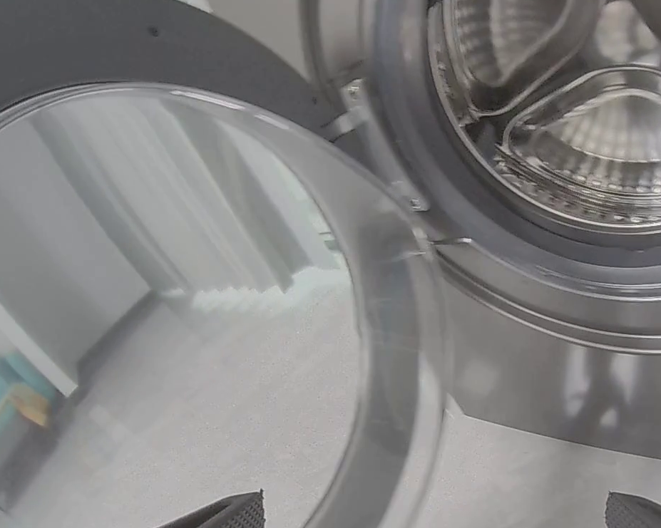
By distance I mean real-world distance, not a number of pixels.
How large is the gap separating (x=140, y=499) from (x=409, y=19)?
1309 millimetres

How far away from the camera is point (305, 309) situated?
138.4 centimetres

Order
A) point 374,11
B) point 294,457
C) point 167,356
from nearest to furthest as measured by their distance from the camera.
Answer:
point 374,11 → point 294,457 → point 167,356

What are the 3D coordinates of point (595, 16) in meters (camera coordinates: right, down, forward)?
(0.295, -0.318, 0.335)

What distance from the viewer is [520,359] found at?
15.04 inches

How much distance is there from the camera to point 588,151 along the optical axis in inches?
16.25

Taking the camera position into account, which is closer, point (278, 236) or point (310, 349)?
point (310, 349)

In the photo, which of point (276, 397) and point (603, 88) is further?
point (276, 397)

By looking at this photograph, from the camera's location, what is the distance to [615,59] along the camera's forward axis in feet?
1.146

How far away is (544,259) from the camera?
283 millimetres

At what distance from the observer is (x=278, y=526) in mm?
629

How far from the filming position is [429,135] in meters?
0.306

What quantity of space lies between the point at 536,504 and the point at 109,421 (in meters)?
1.877

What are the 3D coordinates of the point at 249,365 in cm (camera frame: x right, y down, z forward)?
(-28.8, 34.2, 127.1)

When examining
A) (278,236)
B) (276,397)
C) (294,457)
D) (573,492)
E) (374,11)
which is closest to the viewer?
(374,11)

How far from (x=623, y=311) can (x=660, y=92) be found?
31.7cm

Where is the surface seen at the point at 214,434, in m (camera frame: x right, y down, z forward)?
(-0.359, 0.487, 1.039)

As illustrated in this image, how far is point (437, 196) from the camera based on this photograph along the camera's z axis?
318 millimetres

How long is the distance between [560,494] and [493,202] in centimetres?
40.5

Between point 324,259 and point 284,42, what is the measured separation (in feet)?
3.618

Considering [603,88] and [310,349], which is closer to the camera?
[603,88]

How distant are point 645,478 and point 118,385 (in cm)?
233.1

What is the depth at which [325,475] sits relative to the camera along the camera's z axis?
0.674 meters
